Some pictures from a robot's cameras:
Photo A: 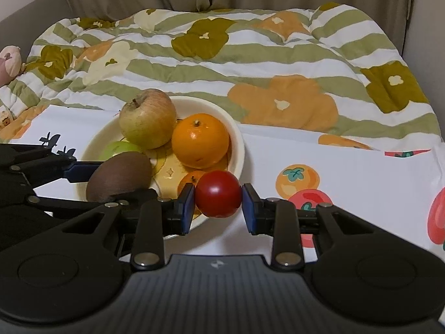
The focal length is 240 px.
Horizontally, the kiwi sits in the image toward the left.
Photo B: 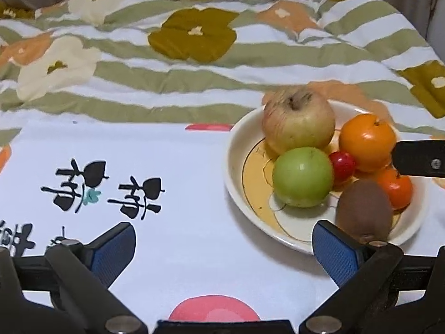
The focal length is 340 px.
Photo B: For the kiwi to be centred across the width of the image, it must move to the left.
